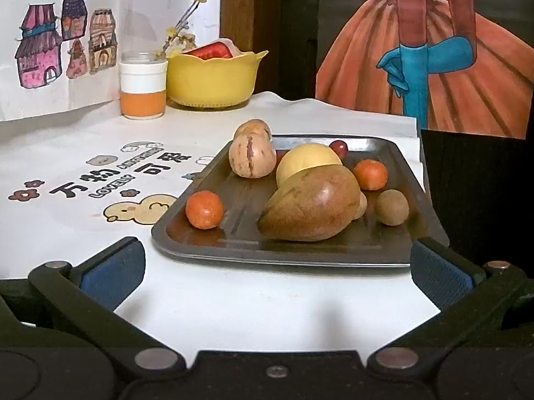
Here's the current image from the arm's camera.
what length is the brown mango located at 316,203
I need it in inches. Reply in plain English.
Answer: Somewhere around 3.0 in.
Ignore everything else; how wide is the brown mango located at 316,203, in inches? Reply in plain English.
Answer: Probably around 2.0 in.
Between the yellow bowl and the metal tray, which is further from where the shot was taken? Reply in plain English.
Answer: I'd go with the yellow bowl.
